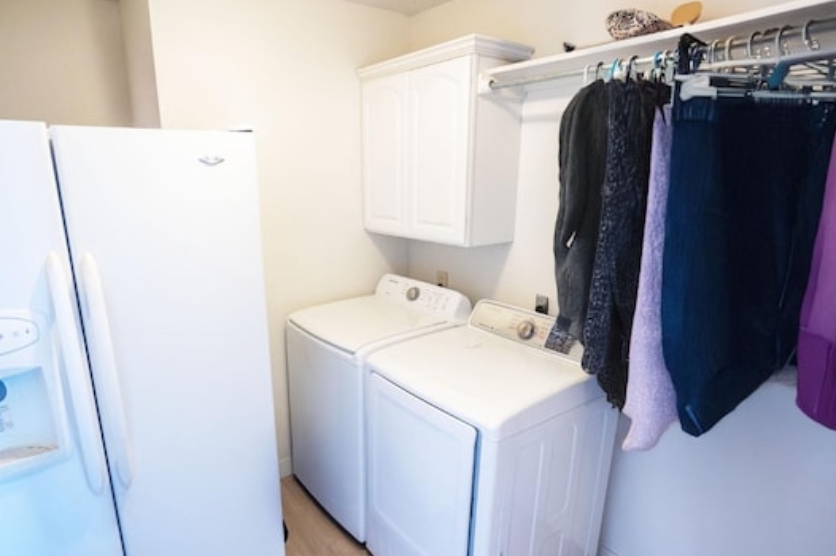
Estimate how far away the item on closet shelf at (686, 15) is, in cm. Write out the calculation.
Edge pixels: (670, 17), (703, 10)
True size ≈ 10.2 cm
Size in the image = √((703 − 670)² + (17 − 10)²) = 34 px
Focal length ≈ 480 px
Distance from the camera = focal length × true size / size in the image = 480 × 10.2 / 34 = 144.0 cm
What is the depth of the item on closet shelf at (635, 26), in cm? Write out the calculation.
Edge pixels: (607, 33), (668, 21)
True size ≈ 18.0 cm
Size in the image = √((668 − 607)² + (33 − 21)²) = 62 px
Distance from the camera = focal length × true size / size in the image = 480 × 18.0 / 62 = 139.4 cm
